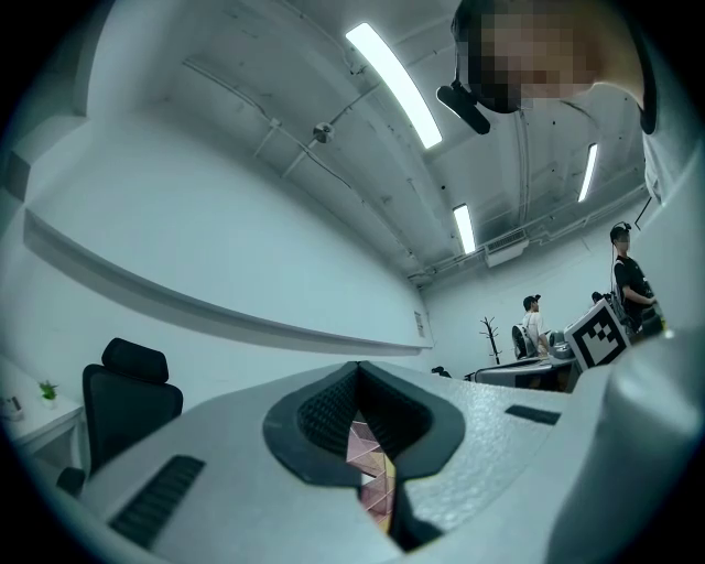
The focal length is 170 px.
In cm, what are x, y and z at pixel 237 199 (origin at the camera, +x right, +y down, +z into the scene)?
(-97.4, -67.6, 114.1)

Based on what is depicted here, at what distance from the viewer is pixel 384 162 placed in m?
1.905

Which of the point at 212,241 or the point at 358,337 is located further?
the point at 358,337

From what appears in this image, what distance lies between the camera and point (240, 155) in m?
1.270

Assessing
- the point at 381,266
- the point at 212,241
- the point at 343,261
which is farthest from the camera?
the point at 381,266

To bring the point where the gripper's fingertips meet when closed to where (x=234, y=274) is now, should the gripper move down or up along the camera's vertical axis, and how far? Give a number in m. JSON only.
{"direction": "up", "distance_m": 0.092}

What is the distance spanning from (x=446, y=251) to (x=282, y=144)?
3.711 meters

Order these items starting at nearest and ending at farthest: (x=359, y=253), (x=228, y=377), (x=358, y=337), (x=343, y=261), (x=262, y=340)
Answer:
(x=228, y=377) < (x=262, y=340) < (x=358, y=337) < (x=343, y=261) < (x=359, y=253)

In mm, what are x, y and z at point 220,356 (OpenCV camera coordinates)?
(-836, 477, 826)

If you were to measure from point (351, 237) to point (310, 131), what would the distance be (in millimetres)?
1507

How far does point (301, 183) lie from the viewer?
1852 mm

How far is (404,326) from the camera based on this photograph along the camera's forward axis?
2.807 meters

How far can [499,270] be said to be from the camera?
336.0 centimetres

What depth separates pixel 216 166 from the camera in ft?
3.383

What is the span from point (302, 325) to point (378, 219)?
1.848 meters

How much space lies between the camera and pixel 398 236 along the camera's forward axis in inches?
112.42

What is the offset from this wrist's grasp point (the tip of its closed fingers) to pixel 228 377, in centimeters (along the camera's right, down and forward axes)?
(-79.4, 55.3, 69.8)

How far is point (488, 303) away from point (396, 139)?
3.950m

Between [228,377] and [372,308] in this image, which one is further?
[372,308]

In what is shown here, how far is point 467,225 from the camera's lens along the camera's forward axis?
2.177 meters

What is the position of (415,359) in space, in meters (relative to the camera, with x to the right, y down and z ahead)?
(1.213, 1.555, 2.976)

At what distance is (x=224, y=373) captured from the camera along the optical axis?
79.7 centimetres

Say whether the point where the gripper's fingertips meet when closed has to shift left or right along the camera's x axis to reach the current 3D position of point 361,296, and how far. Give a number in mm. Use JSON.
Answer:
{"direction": "right", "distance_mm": 91}

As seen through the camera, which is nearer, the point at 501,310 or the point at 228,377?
the point at 228,377

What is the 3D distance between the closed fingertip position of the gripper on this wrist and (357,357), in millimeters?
1890

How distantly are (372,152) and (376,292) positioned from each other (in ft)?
6.260

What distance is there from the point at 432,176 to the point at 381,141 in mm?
883
